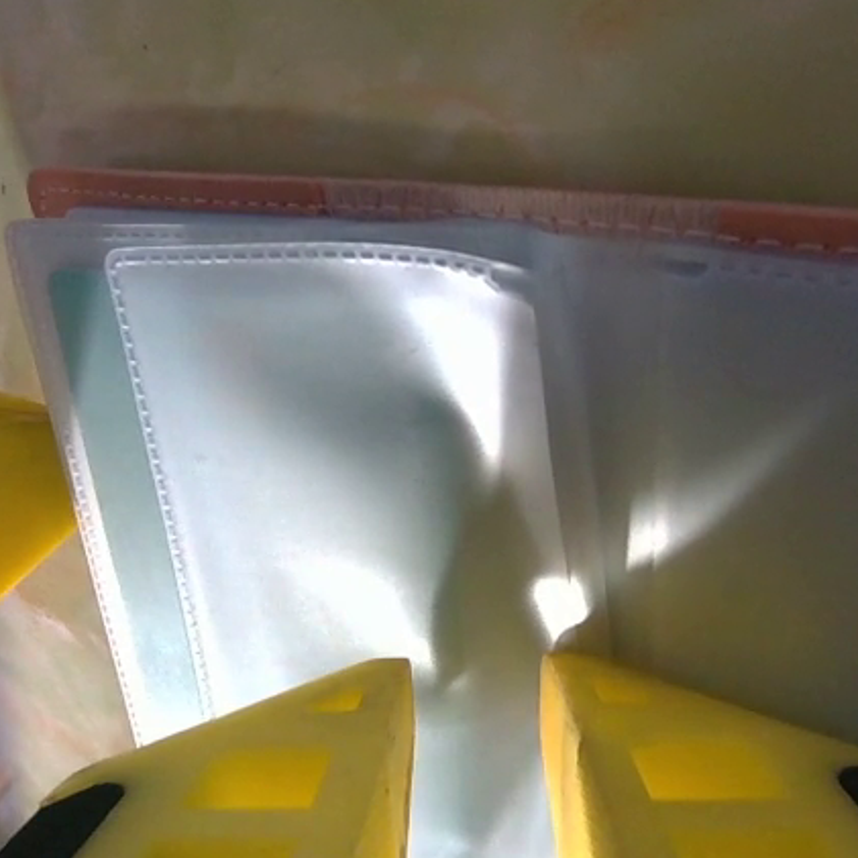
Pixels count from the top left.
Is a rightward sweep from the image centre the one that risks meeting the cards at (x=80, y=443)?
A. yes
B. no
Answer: B.
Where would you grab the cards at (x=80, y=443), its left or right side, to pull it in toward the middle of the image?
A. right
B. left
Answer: A.
